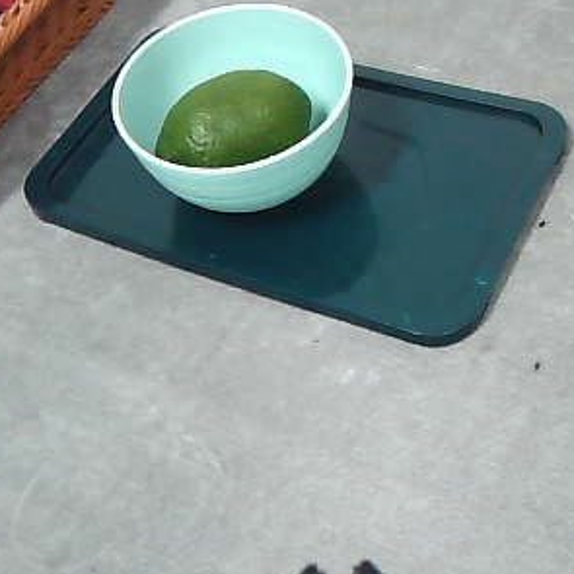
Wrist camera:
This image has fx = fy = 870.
the teal bowl at [261, 164]_width (centimetres) = 11.5
Distance (the teal bowl at [261, 164], the dark tray at [446, 209]) (centimetres) = 10.3
